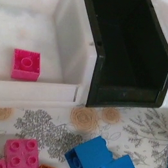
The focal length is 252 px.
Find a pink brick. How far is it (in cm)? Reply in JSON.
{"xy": [26, 65], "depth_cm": 30.9}
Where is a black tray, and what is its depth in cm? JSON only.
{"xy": [126, 96], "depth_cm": 32.8}
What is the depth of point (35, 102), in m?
0.274
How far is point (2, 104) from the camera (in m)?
0.259
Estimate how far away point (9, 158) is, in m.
0.248
